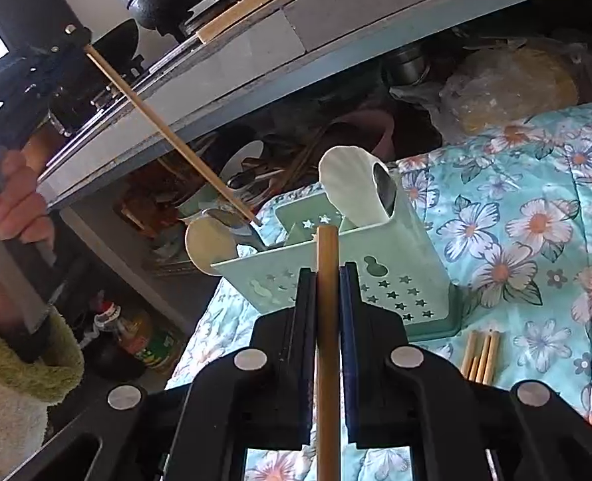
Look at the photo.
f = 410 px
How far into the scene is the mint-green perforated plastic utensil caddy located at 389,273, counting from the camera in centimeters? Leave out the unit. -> 31.0
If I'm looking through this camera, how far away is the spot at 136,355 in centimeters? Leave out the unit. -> 129.7
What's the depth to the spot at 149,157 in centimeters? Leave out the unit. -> 71.0
